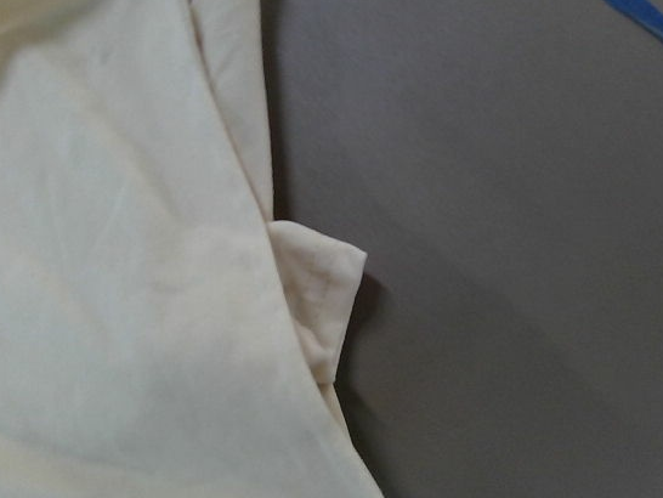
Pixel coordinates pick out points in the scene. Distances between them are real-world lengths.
[INFO] the spot at 26,267 / the spot at 417,233 distance: 14.9 centimetres
[INFO] distance camera to the spot at 32,397: 20.6 centimetres
[INFO] estimated depth of the spot at 327,156: 21.0 centimetres
